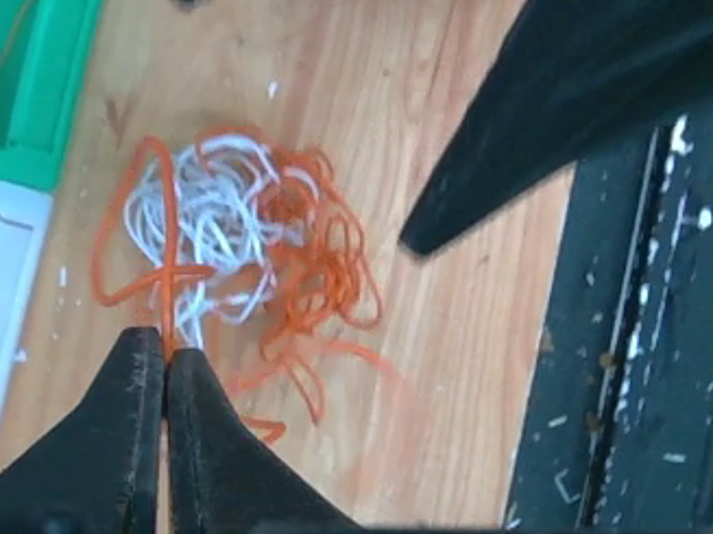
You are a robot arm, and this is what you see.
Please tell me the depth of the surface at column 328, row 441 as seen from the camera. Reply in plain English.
About 42.3 cm from the camera.

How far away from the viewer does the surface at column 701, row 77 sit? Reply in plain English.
Somewhere near 16.3 cm.

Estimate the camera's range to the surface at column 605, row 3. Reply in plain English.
Roughly 12.9 cm from the viewpoint.

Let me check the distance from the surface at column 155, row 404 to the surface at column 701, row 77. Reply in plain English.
It comes to 10.5 cm.

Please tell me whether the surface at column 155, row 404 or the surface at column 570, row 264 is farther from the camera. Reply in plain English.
The surface at column 570, row 264 sits farther back.

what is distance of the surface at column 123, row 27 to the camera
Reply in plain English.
Around 41.2 cm.

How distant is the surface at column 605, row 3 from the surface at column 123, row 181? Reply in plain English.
I get 31.3 cm.

